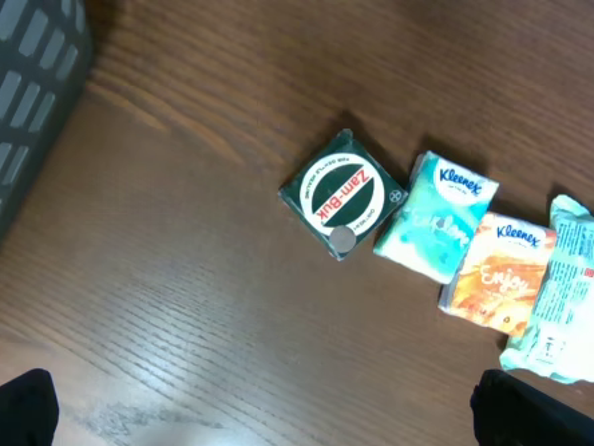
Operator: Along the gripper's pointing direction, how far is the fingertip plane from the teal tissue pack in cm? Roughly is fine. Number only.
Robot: 18
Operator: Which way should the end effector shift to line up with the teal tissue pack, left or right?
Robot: right
